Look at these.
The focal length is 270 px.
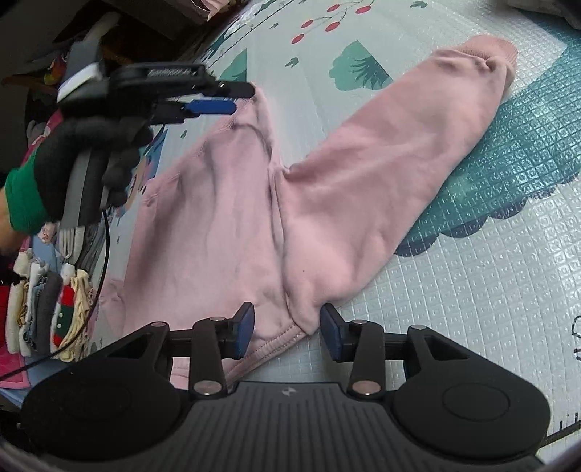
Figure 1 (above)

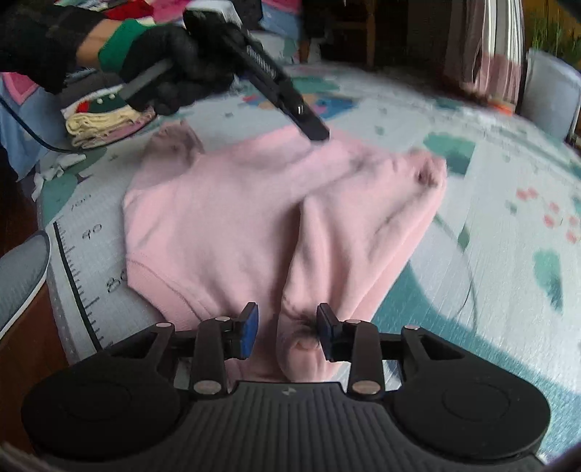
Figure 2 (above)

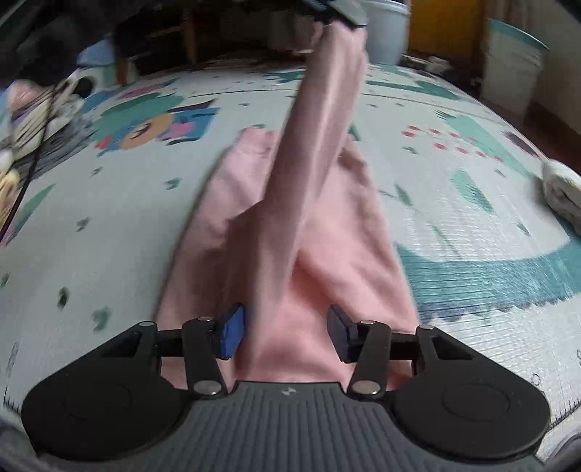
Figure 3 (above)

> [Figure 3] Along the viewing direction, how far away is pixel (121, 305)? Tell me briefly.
Pixel (121, 305) sits about 0.206 m away.
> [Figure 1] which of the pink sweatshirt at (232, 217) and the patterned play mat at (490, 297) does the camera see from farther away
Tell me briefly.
The pink sweatshirt is further away.
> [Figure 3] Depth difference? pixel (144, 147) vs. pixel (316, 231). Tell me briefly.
0.191 m.
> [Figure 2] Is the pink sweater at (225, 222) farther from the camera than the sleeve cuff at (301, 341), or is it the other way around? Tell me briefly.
Farther: the pink sweater
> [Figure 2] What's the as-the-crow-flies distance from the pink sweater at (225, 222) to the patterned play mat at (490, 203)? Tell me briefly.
Straight line: 0.332 m.
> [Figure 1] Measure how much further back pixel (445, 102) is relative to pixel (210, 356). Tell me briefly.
The gap is 0.069 m.
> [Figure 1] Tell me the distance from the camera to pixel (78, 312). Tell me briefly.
Maybe 0.584 m.
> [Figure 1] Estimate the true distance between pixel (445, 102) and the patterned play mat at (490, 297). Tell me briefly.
Looks like 0.126 m.
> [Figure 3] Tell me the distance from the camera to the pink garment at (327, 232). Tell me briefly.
The depth is 0.230 m.
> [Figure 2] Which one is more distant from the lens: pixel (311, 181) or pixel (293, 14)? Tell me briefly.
Looks like pixel (293, 14).
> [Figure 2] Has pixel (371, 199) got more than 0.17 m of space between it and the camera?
yes
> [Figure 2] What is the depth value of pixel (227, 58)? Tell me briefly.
It's about 0.203 m away.
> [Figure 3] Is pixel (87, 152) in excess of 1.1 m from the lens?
no
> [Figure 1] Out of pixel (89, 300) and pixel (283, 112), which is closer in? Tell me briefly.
It's pixel (283, 112).
